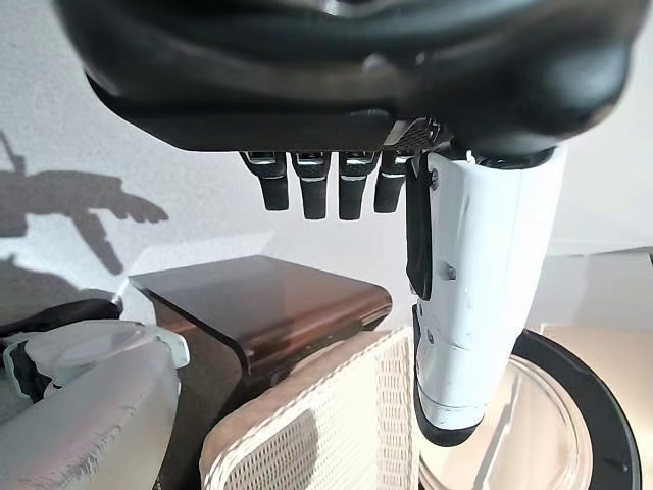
**how far is it point (x=592, y=197) to point (x=339, y=290)
Report lengths in centimeters. Number only.**
122.4

**how far is it point (x=95, y=252) to point (x=578, y=414)
Report lengths in centimeters. Number only.**
80.0

**how far is it point (x=99, y=275) to point (x=139, y=136)
Report lengths in centimeters. Number only.**
23.1

**Which is further into the scene, point (x=352, y=264) or point (x=339, y=290)?**
point (x=352, y=264)

